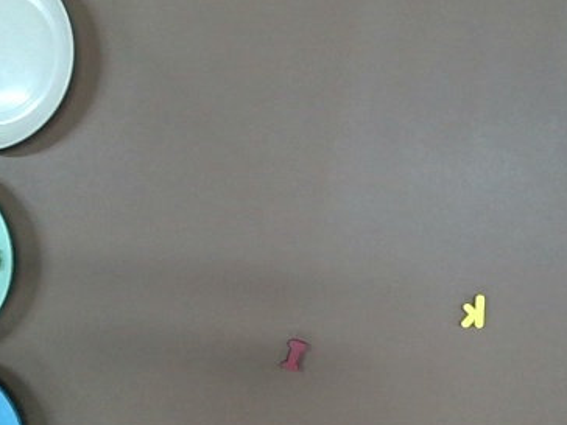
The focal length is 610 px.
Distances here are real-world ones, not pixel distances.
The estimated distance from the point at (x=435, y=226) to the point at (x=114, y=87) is 358 millimeters.
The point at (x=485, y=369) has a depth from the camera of 585 millimeters.
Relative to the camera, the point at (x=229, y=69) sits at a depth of 631 millimeters.
